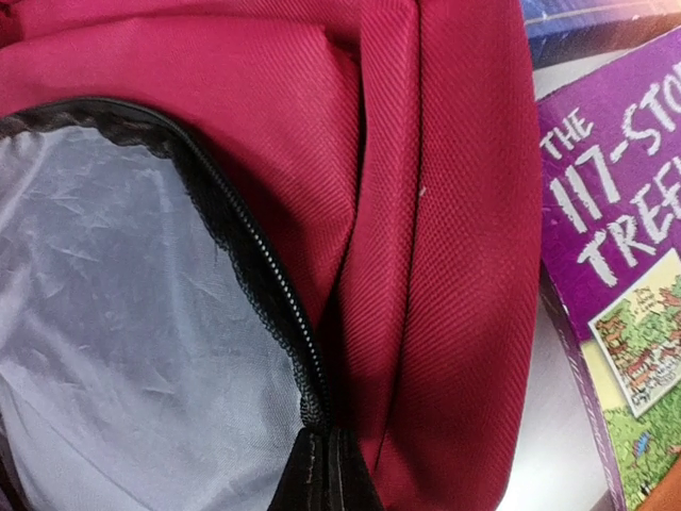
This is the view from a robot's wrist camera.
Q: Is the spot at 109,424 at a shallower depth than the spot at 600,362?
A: Nope.
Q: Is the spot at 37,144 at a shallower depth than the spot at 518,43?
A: Nope.
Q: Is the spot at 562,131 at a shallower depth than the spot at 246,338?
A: Yep.
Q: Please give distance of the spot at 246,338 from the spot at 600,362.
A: About 11.5 cm.
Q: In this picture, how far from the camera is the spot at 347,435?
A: About 8.6 cm.
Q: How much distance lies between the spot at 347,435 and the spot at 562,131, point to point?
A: About 10.5 cm.
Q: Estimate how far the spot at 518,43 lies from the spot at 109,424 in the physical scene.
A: About 20.0 cm.
